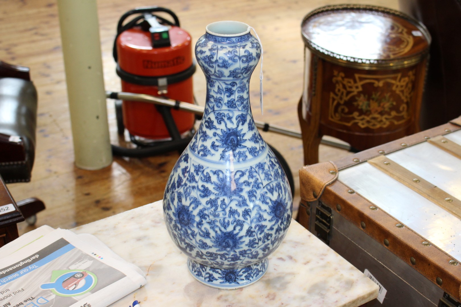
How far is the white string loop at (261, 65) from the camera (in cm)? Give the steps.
Edges: (249, 25), (262, 114)
True span ≈ 14.3 cm
Span in pixels = √((262 − 249)² + (114 − 25)²) = 90 px
Focal length ≈ 920 px
Depth = focal length × true span / span in pixels = 920 × 14.3 / 90 = 146.2 cm
